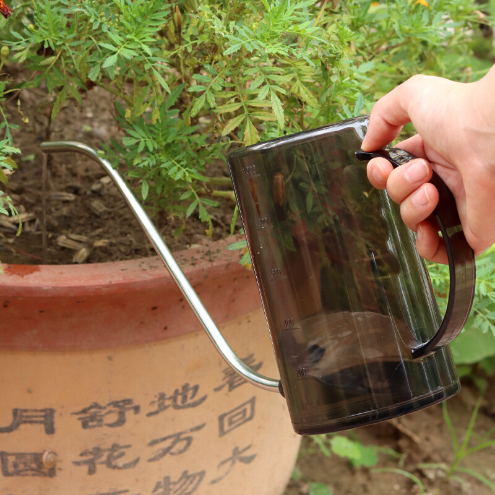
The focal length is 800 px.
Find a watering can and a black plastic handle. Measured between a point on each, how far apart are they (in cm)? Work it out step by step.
Watering can: at (335, 279), depth ~ 48.0 cm
Black plastic handle: at (454, 257), depth ~ 45.6 cm
Difference in the image plane ~ 6.6 cm
Depth difference = 48.0 - 45.6 = 2.4 cm
Straight-line distance = sqrt(difference in the image plane**2 + depth difference**2) = sqrt(6.6**2 + 2.4**2) = 7.0 cm
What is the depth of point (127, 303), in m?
0.612
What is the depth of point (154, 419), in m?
0.678
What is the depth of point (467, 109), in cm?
44.9
